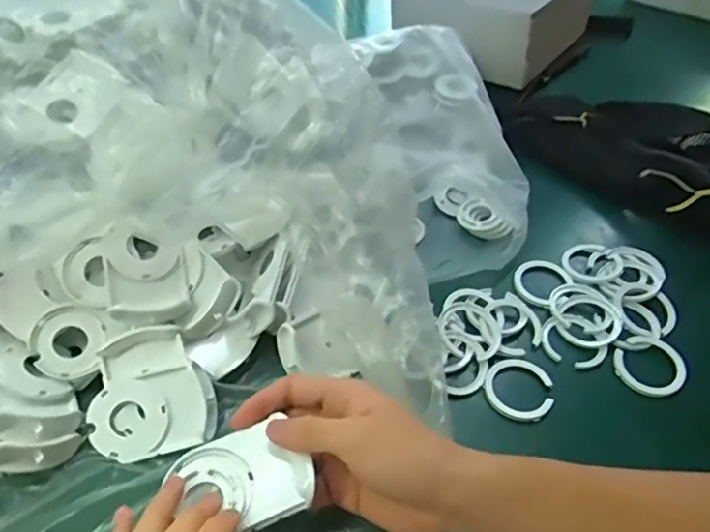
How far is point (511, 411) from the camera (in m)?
0.429
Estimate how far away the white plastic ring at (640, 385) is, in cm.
44.5
